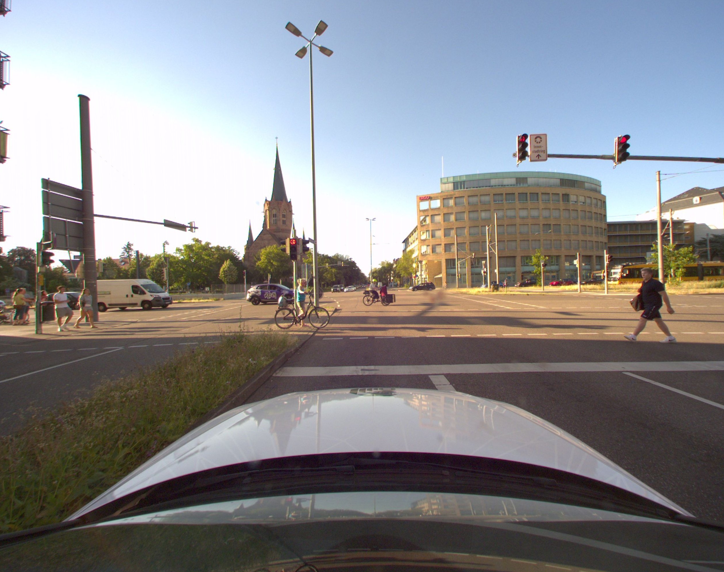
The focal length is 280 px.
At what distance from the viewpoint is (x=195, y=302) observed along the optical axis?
28.6 m

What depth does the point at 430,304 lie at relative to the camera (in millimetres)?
16518

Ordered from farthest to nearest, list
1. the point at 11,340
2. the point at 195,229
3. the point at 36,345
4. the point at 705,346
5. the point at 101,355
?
1. the point at 195,229
2. the point at 11,340
3. the point at 36,345
4. the point at 101,355
5. the point at 705,346

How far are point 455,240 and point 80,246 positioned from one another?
6122cm

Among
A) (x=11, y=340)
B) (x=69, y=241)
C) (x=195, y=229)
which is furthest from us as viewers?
(x=195, y=229)

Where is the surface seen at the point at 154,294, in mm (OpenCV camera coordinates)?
(-16478, 633, 22831)

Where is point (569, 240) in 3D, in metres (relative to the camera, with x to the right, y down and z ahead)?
(47.78, -10.29, 62.94)

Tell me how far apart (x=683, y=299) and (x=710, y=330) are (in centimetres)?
1259

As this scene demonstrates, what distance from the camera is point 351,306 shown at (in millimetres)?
17413

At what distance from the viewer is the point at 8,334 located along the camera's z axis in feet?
36.5

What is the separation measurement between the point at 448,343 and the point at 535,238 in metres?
66.9

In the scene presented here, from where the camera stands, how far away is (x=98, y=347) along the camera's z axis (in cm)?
808

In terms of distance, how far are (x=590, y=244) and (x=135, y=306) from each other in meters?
84.8

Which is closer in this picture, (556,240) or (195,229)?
(195,229)

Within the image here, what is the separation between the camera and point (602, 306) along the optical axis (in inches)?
535

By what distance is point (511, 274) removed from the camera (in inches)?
2443

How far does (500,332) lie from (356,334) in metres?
4.09

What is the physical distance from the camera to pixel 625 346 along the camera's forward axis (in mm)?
5984

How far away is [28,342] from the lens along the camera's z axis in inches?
384

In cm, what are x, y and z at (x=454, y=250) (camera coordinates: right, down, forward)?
(2141, -808, 6382)

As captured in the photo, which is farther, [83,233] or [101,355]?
[83,233]

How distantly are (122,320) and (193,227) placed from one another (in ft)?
32.0

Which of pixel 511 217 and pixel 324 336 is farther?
pixel 511 217
